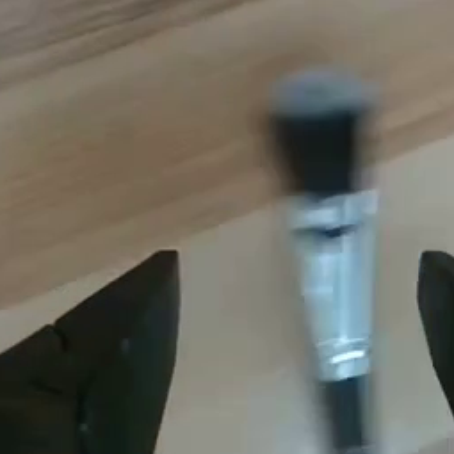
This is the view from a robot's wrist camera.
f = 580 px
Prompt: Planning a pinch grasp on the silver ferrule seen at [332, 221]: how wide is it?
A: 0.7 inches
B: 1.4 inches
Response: A

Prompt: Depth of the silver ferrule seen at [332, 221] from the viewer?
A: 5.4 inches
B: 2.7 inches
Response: A

